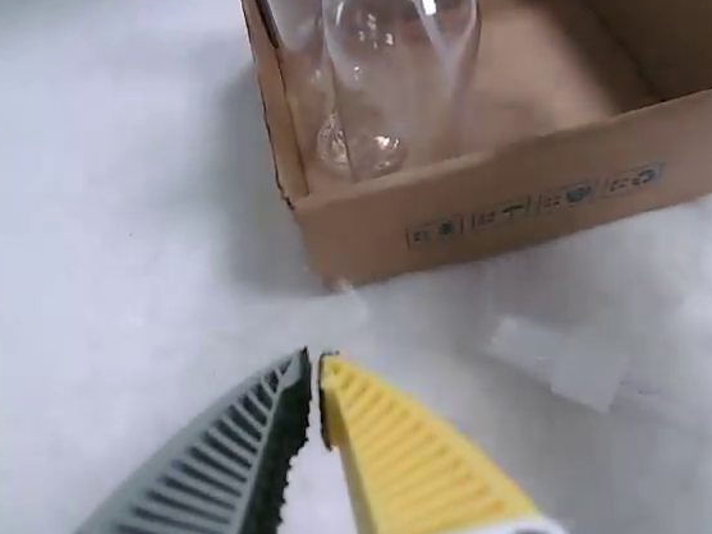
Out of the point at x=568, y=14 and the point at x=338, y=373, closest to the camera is the point at x=338, y=373.
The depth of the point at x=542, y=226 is 10.0 inches.
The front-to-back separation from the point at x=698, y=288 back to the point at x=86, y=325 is 1.5 inches.
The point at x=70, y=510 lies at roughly 9.4 inches from the camera.
